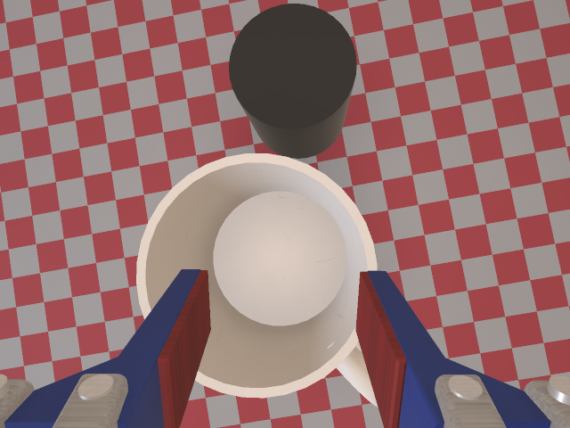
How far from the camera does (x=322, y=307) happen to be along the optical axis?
0.201 metres

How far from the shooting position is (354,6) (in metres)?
0.212

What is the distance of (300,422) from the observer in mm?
203

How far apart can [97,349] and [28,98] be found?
0.478 ft

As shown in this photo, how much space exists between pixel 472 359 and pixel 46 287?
0.230 meters

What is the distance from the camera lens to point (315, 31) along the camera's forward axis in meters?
0.153

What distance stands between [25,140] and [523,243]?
276mm

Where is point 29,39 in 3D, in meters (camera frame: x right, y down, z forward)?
(-0.145, -0.099, 0.226)

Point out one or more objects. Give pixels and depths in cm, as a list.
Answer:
- mug [264, 272]: 20.4 cm
- cylinder [294, 78]: 15.2 cm

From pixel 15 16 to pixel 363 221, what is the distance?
9.38 inches

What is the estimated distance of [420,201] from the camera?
0.669 feet

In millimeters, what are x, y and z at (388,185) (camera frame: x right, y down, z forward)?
(55, -15, 206)

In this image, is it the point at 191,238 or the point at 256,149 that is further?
the point at 256,149

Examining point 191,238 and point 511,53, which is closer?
point 191,238

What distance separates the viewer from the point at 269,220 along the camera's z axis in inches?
8.10

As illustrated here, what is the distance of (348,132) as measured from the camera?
20.9 centimetres

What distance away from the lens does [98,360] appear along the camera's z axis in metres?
0.213
